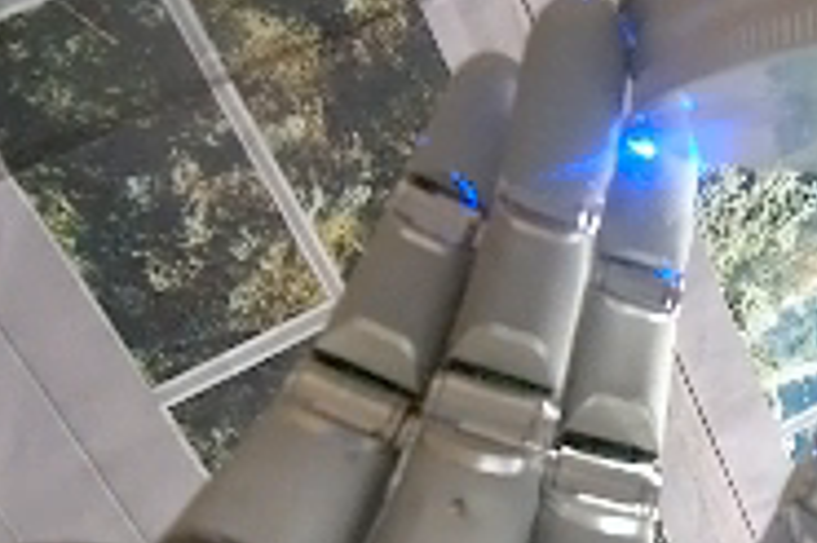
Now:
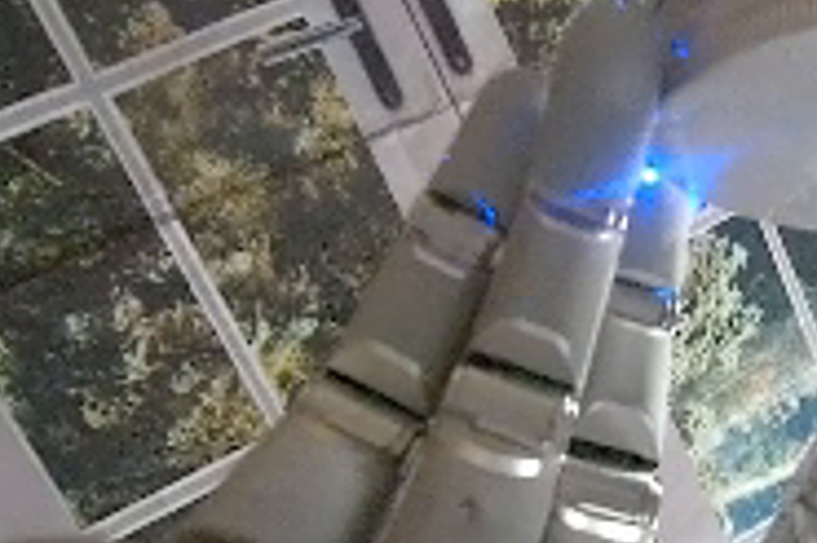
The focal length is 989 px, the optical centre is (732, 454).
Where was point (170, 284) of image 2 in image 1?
[225, 148]
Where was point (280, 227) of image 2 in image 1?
[332, 91]
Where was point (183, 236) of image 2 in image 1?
[237, 99]
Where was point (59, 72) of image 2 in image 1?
out of view
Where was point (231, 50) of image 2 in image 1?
out of view
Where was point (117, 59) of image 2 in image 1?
out of view
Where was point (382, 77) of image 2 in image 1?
out of view
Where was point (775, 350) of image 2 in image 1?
out of view
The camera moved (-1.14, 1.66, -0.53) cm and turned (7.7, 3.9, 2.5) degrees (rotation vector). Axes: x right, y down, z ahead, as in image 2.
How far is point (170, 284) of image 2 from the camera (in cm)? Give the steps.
Same point in image 1: (225, 148)
Lens distortion: small, but non-square pixels can throw off triangulation
Estimated depth ≈ 54.4 cm
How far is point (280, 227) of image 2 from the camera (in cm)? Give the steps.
Same point in image 1: (332, 91)
Lens distortion: small, but non-square pixels can throw off triangulation
Estimated depth ≈ 56.0 cm
